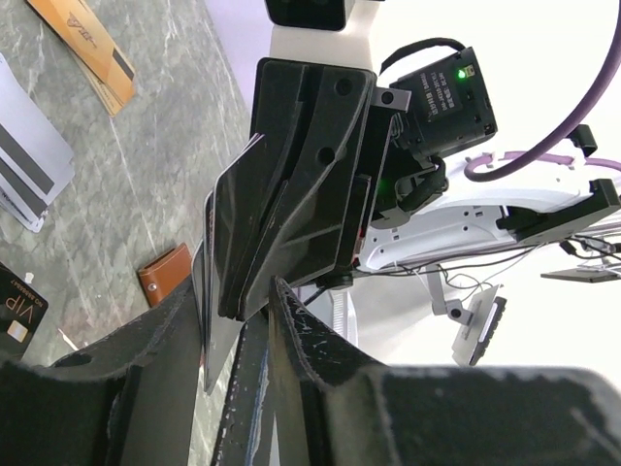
the brown cover @ column 166, row 272 left-right offset relative to the gripper - 7 centimeters to the left
fingertip approach offset of the brown cover @ column 166, row 272 - 13 centimeters
